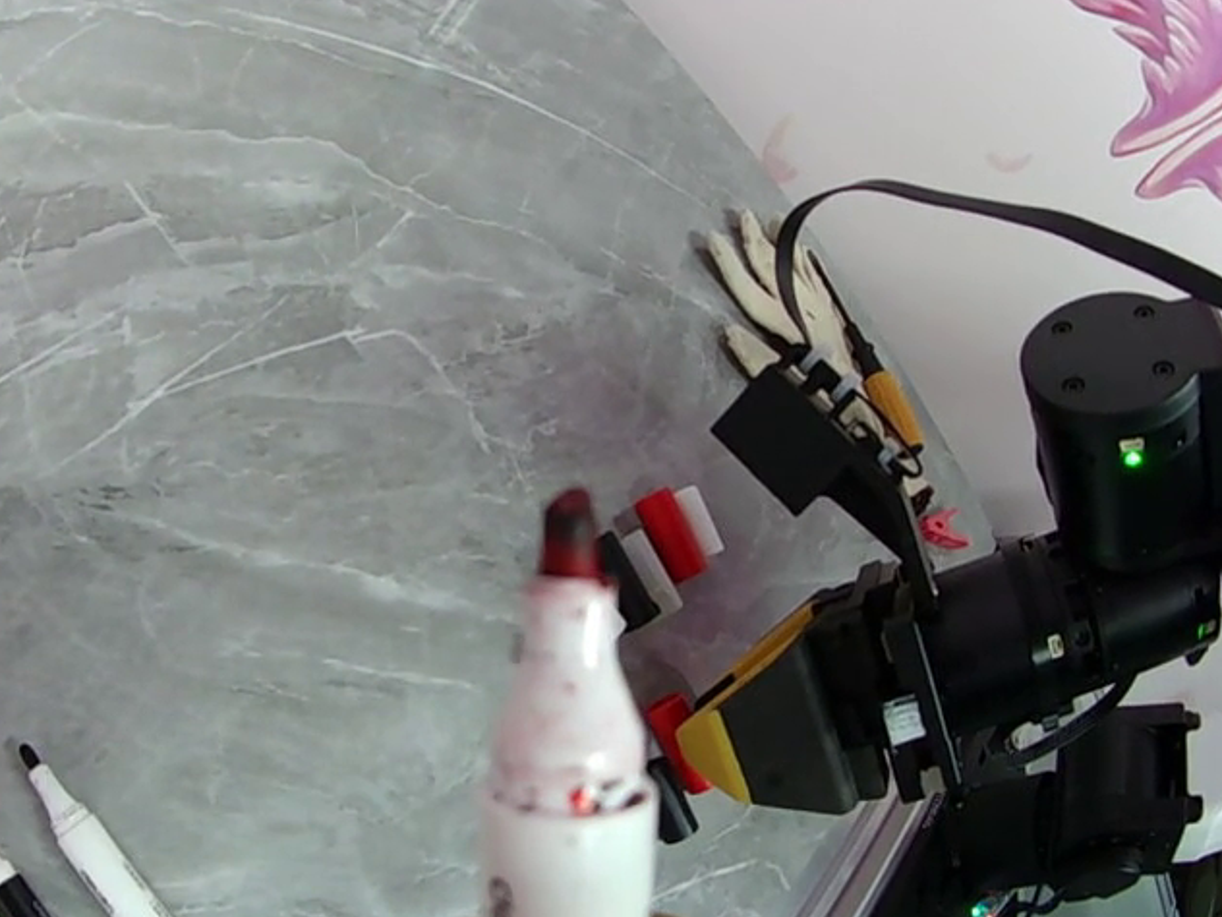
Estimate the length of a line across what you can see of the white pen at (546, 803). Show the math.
Physical size ≈ 1.4 cm
Endpoints: (484, 802), (656, 805)
Apparent size = √((656 - 484)² + (805 - 802)²) = 172 px
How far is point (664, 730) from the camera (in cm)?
30.4
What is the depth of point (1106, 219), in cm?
45.4
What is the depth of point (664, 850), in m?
0.295
